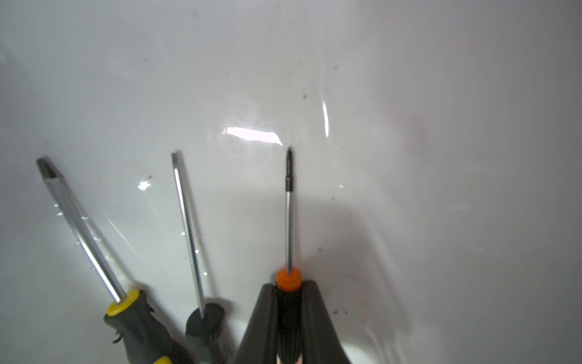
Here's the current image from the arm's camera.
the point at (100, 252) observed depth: 9.8 centimetres.
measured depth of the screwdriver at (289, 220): 8.5 centimetres.
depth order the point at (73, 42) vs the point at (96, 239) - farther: The point at (96, 239).
